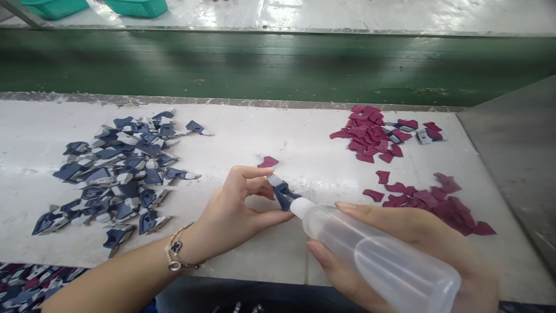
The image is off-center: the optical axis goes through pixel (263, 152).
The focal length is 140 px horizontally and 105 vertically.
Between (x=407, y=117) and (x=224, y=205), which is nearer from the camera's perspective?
(x=224, y=205)

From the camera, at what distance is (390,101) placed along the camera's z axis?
333mm

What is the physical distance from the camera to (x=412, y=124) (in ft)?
0.912

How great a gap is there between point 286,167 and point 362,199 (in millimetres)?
149

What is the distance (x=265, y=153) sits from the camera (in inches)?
10.85

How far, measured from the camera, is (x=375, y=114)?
0.975 ft

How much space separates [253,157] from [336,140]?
0.583ft

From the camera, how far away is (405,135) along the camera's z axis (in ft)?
0.869

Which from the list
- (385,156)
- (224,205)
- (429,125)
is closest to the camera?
(224,205)

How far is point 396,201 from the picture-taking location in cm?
23.5

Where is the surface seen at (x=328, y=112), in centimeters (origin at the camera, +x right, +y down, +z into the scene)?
(15.1, -12.4, 31.4)

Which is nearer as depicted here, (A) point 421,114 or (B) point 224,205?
(B) point 224,205

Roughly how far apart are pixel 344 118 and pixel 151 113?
17.47 inches

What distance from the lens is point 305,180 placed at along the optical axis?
0.254 meters

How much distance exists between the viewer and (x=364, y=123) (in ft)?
0.956

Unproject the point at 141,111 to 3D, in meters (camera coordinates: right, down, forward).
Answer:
(-0.291, -0.131, 0.324)

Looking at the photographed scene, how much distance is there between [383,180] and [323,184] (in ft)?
0.370

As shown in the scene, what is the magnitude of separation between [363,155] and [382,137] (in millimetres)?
68

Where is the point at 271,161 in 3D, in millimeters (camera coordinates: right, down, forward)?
(14, 20, 248)

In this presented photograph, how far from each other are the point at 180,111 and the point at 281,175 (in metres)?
0.304

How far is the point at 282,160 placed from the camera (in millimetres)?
269

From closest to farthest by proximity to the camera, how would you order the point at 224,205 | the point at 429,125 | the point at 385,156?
1. the point at 224,205
2. the point at 385,156
3. the point at 429,125
